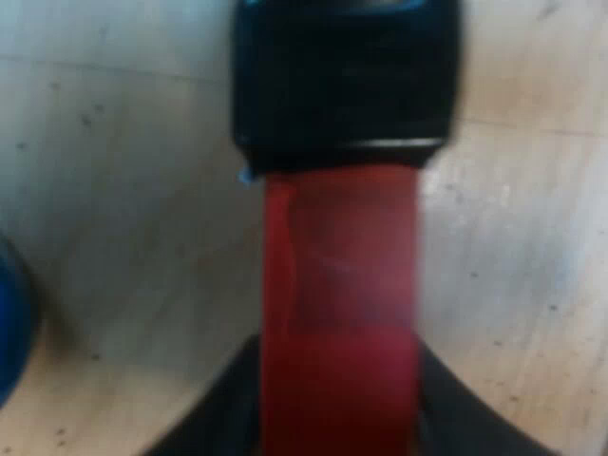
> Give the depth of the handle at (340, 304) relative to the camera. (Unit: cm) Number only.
8.2
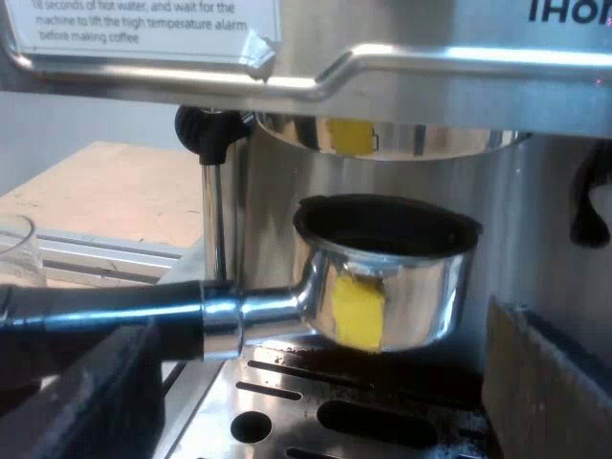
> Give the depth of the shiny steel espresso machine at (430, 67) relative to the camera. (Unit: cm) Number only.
12.6
